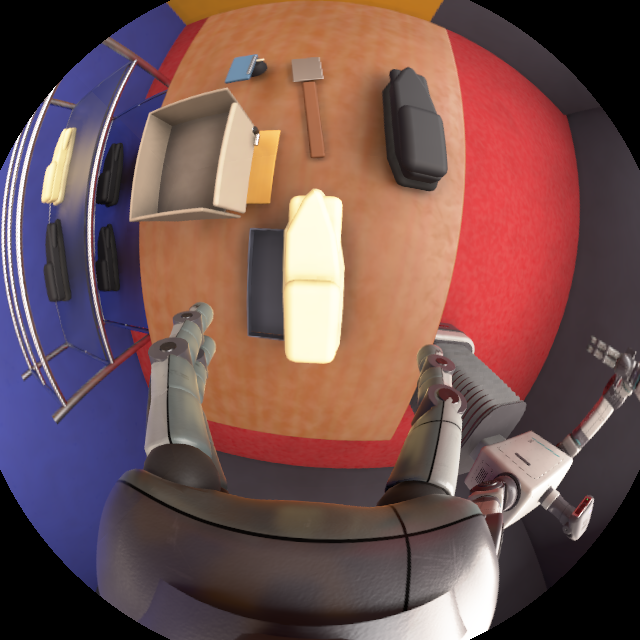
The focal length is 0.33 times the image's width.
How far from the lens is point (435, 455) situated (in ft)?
0.156

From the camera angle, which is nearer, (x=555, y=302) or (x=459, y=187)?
(x=459, y=187)

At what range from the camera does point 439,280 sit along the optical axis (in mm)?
371

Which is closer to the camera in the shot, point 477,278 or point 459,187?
point 459,187

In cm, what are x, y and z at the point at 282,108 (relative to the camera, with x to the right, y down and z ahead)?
(-7.0, -39.2, 25.1)

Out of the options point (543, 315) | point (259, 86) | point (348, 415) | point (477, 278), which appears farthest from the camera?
point (543, 315)

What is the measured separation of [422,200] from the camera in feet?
1.037

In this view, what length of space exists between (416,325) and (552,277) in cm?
209.5

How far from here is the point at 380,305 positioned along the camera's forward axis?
39.3 cm

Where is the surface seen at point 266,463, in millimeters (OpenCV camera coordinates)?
(-567, 1520, 1852)

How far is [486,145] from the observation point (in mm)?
774

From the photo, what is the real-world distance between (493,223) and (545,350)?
5.472 ft

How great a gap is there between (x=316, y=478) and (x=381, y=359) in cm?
203.4

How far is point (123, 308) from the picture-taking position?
0.623 m

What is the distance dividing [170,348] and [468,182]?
156.8cm

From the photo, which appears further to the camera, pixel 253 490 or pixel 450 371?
pixel 253 490

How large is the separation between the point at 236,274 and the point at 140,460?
2353 millimetres

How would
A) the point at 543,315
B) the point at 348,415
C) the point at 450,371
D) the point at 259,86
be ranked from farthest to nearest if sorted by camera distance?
the point at 543,315 > the point at 348,415 > the point at 259,86 > the point at 450,371

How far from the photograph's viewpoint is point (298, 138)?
279 millimetres

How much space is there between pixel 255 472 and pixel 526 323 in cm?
295.9

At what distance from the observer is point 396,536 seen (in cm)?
1.9

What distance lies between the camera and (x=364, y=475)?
5.963ft

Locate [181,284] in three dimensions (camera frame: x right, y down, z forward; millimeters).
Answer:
(-293, -75, 380)
